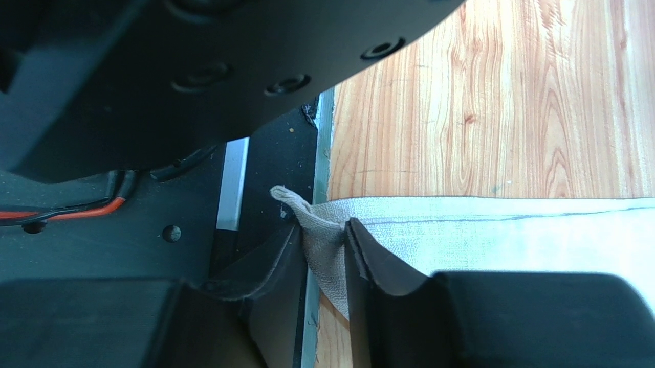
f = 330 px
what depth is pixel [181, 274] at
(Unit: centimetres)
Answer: From the lens, pixel [181, 274] is about 12 centimetres away.
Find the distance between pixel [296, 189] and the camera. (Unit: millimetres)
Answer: Measured from the camera, pixel [296, 189] is 154 millimetres away.
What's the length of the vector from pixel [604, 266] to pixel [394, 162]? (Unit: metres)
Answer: The distance of pixel [604, 266] from pixel [394, 162] is about 0.18 metres.
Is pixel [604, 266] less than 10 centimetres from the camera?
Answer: Nope.
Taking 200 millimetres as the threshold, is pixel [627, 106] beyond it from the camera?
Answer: Yep.
